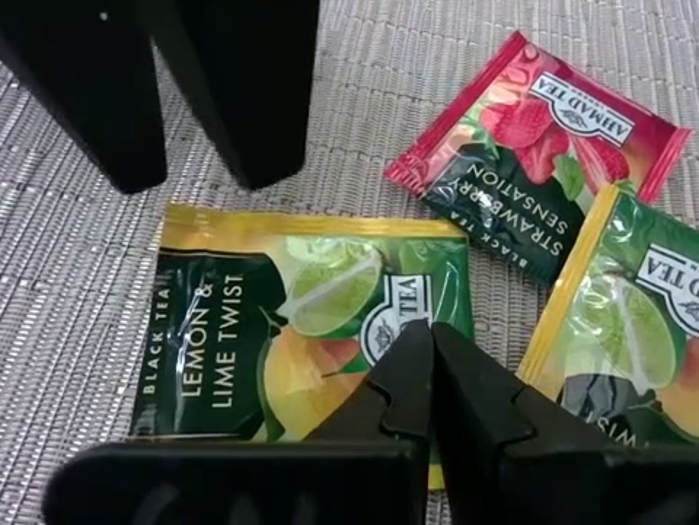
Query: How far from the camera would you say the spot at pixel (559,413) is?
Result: 6.4 cm.
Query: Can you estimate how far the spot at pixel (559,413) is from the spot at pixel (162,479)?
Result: 5.2 cm.
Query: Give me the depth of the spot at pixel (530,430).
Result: 5.9 cm.
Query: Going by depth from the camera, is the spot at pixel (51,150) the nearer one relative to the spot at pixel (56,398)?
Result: No.
